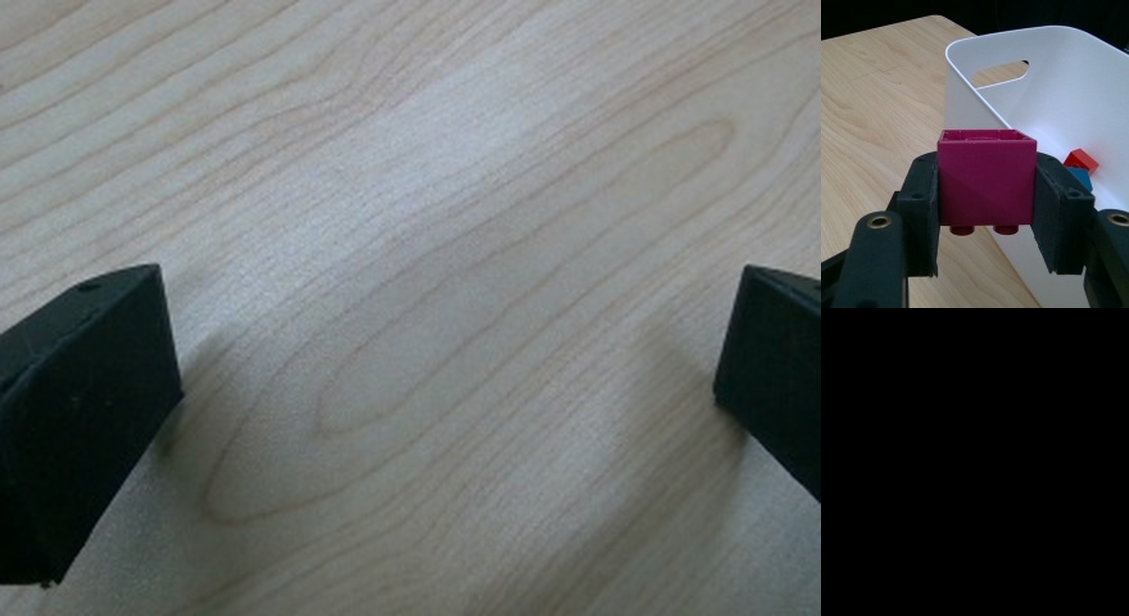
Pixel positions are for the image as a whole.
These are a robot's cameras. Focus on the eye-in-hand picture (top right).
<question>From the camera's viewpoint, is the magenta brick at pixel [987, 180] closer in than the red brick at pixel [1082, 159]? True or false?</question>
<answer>true</answer>
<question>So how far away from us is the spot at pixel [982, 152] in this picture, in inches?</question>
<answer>3.5</answer>
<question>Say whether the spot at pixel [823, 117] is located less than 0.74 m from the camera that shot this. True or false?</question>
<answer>true</answer>
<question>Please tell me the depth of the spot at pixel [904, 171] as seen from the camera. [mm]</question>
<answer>333</answer>
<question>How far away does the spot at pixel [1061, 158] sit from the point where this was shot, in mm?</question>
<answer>370</answer>
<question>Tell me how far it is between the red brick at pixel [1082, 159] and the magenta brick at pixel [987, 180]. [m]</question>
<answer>0.273</answer>
